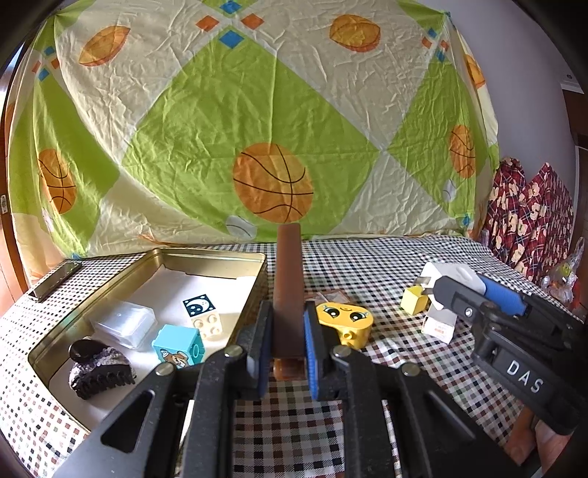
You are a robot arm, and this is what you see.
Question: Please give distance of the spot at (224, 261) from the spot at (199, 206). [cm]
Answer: 15.6

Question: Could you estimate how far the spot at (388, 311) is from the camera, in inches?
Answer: 10.6

